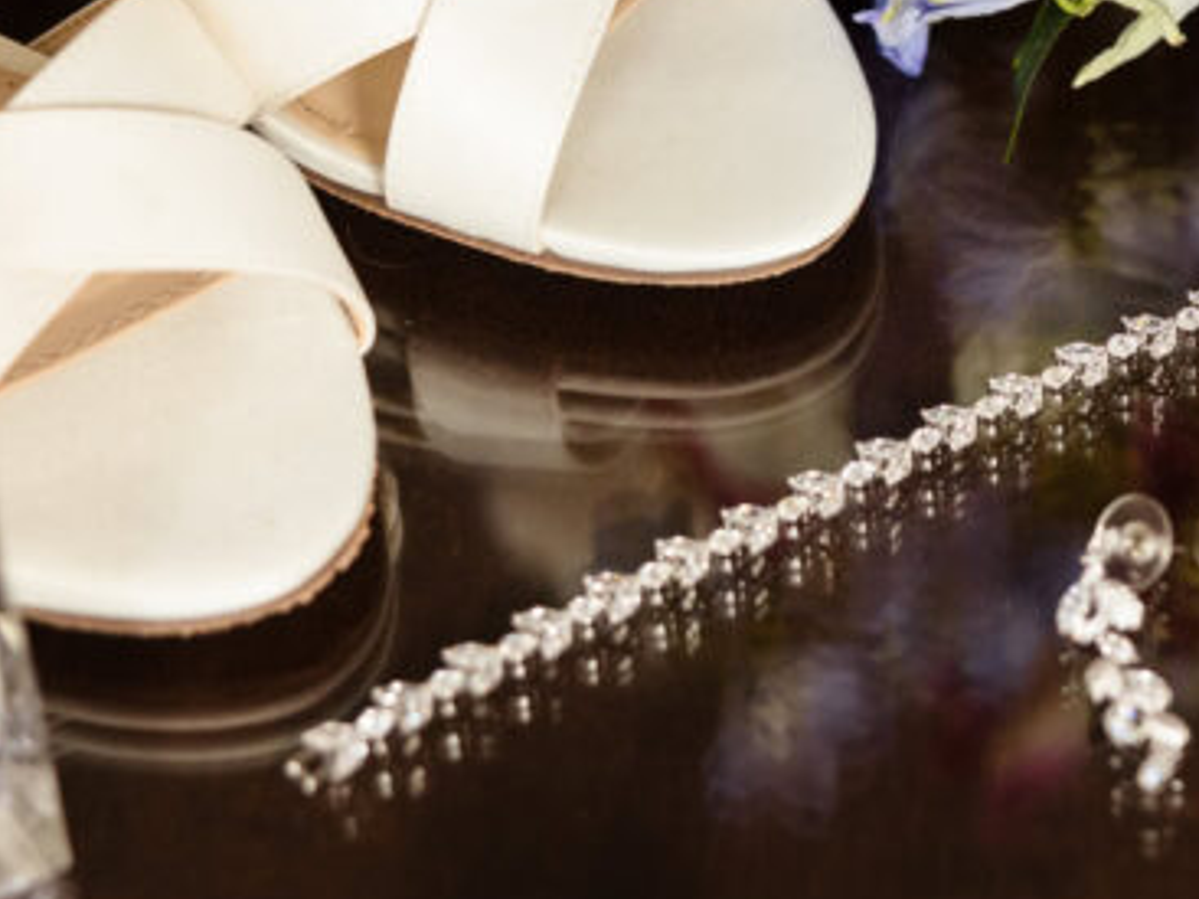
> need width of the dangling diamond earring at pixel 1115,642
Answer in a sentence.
To fit around the dangling diamond earring at pixel 1115,642, the fingers should spread 0.4in.
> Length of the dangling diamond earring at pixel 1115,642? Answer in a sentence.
Tip to tip, the dangling diamond earring at pixel 1115,642 measures about 1.4in.
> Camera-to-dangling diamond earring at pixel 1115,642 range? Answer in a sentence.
Looking through the camera, the dangling diamond earring at pixel 1115,642 is about 22.5in away.
